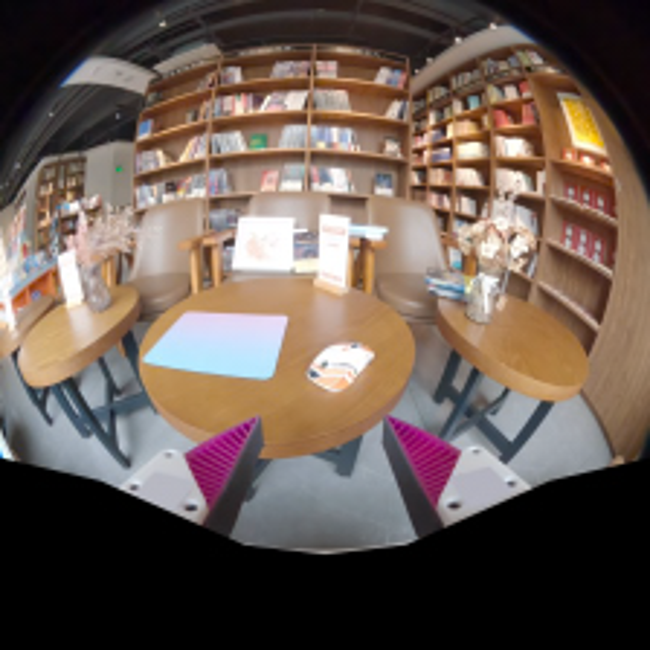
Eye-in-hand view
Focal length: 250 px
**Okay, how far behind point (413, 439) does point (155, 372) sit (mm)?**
249

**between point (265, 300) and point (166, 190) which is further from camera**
point (166, 190)

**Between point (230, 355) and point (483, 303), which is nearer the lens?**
point (230, 355)

